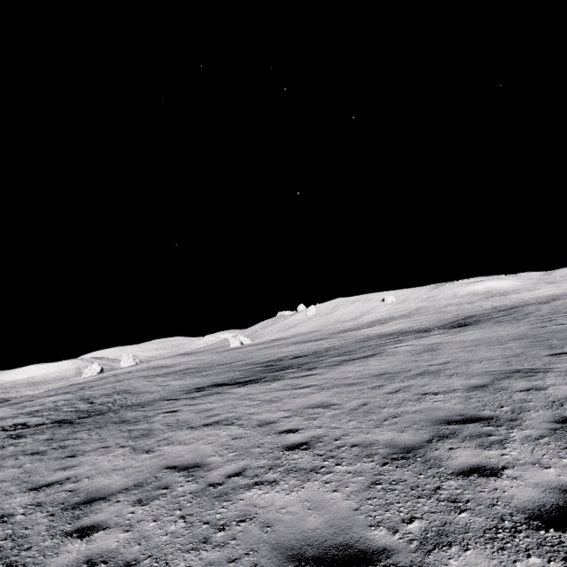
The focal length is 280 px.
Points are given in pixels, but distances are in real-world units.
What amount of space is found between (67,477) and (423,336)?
2278 cm

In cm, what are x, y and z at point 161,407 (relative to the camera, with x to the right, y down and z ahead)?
(-583, 592, 1357)

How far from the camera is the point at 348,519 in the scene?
3.47 metres

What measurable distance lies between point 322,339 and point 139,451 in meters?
36.1

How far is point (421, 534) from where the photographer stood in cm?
303

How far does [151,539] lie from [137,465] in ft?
11.0

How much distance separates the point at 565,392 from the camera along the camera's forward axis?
19.9 feet

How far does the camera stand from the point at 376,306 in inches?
3137

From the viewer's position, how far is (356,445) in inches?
215

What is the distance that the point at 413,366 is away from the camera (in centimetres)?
1182

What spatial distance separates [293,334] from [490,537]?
2697 inches

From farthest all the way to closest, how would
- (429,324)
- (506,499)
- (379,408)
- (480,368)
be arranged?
(429,324), (480,368), (379,408), (506,499)

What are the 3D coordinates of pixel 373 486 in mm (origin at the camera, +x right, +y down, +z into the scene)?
(1280, 2894, 4035)

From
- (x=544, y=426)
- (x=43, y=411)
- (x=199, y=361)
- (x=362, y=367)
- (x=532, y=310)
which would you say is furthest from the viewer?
(x=199, y=361)

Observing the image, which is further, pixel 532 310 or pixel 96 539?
pixel 532 310

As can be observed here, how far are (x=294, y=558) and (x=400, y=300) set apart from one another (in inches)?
3266

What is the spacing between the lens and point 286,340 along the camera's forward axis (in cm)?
5859

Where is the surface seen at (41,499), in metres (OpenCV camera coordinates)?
(-4.86, 4.32, 5.68)

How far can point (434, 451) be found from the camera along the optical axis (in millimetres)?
4688

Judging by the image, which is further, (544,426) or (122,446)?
(122,446)

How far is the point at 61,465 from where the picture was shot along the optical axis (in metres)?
7.57

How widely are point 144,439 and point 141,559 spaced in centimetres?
587
